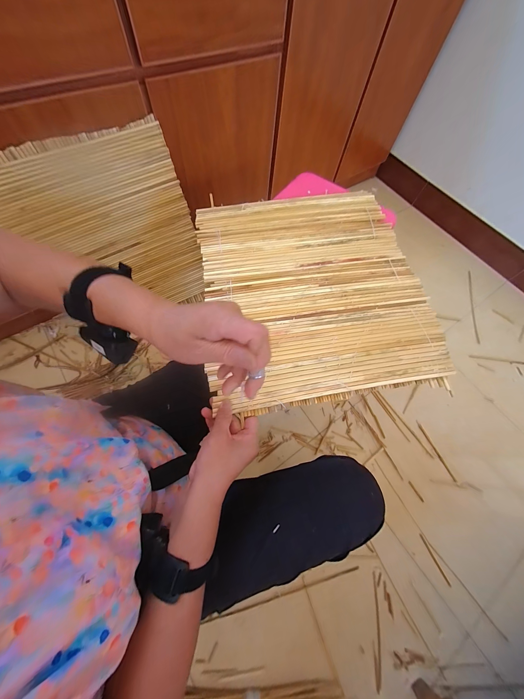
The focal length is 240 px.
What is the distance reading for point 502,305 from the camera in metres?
1.04

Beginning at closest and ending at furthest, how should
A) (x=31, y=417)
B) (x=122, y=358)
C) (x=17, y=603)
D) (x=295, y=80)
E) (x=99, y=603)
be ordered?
(x=17, y=603)
(x=99, y=603)
(x=31, y=417)
(x=122, y=358)
(x=295, y=80)

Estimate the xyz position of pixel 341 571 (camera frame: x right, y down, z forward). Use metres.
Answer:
(0.219, 0.610, 0.655)

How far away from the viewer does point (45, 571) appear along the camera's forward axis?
0.567 feet

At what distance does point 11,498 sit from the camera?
182mm

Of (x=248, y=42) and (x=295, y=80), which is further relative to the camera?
(x=295, y=80)

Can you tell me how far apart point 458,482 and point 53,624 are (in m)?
0.97

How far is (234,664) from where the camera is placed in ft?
1.86

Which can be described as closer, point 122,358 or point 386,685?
point 122,358

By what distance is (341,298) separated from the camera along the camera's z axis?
433 millimetres

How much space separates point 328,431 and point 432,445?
1.120ft

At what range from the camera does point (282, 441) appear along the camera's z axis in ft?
2.48

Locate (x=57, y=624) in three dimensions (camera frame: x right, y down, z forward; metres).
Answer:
(-0.139, 0.186, 0.162)

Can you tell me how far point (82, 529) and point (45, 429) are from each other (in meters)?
0.10

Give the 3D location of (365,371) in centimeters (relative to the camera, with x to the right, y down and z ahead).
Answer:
(16.5, 3.6, 38.2)

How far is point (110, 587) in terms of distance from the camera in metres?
0.20

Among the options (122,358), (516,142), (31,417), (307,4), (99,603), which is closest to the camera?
(99,603)

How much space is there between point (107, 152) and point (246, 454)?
716mm

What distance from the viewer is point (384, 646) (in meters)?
0.60

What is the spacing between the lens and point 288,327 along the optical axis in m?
0.40

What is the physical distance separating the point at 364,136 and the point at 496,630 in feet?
5.70

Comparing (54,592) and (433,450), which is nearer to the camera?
(54,592)

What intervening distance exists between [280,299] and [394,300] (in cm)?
21.5
